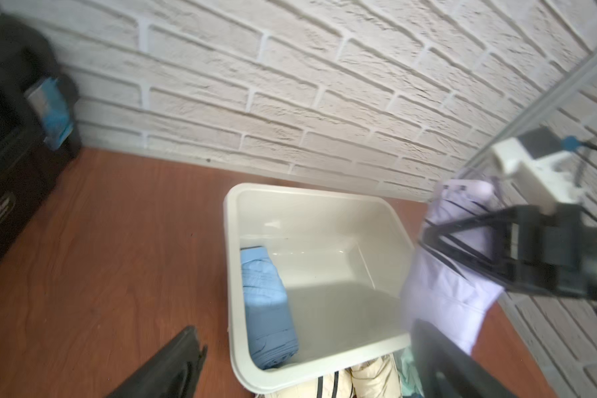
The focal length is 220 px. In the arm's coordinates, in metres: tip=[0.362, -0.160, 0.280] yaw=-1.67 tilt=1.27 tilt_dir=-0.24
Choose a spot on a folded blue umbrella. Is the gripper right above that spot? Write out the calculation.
Folded blue umbrella: pixel (268, 310)
Going straight down, the gripper lands at: (247, 379)
Error right in the image ≈ 0.034 m
Error up in the image ≈ 0.089 m
Image right, in the arm's axes = (cos(yaw), sin(yaw)) = (cos(-1.67), sin(-1.67)) = (-0.099, -0.995)
Image up, in the arm's axes = (-sin(yaw), cos(yaw)) = (0.995, -0.099)
Move = error right · image right + error up · image up = 0.034 · (-0.099, -0.995) + 0.089 · (0.995, -0.099) = (0.085, -0.043) m
Goal = tip + move = (0.362, -0.160) + (0.085, -0.043) = (0.447, -0.203) m
Length of the move = √(0.085² + (-0.043)²) = 0.095 m
Lined up (within 0.02 m)? 0.095 ≥ 0.02, so no
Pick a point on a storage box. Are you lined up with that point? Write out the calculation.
Storage box: pixel (233, 275)
Going straight down, the gripper lands at: (247, 379)
Error right in the image ≈ -0.028 m
Error up in the image ≈ 0.079 m
Image right, in the arm's axes = (cos(yaw), sin(yaw)) = (cos(-1.67), sin(-1.67)) = (-0.099, -0.995)
Image up, in the arm's axes = (-sin(yaw), cos(yaw)) = (0.995, -0.099)
Move = error right · image right + error up · image up = -0.028 · (-0.099, -0.995) + 0.079 · (0.995, -0.099) = (0.081, 0.020) m
Goal = tip + move = (0.362, -0.160) + (0.081, 0.020) = (0.443, -0.140) m
Length of the move = √(0.081² + 0.020²) = 0.083 m
Lined up (within 0.02 m)? 0.083 ≥ 0.02, so no
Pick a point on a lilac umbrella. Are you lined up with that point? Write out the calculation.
Lilac umbrella: pixel (445, 275)
Going straight down, the gripper lands at: (247, 379)
Error right in the image ≈ 0.153 m
Error up in the image ≈ 0.070 m
Image right, in the arm's axes = (cos(yaw), sin(yaw)) = (cos(-1.67), sin(-1.67)) = (-0.099, -0.995)
Image up, in the arm's axes = (-sin(yaw), cos(yaw)) = (0.995, -0.099)
Move = error right · image right + error up · image up = 0.153 · (-0.099, -0.995) + 0.070 · (0.995, -0.099) = (0.055, -0.159) m
Goal = tip + move = (0.362, -0.160) + (0.055, -0.159) = (0.417, -0.319) m
Length of the move = √(0.055² + (-0.159)²) = 0.168 m
Lined up (within 0.02 m)? 0.168 ≥ 0.02, so no
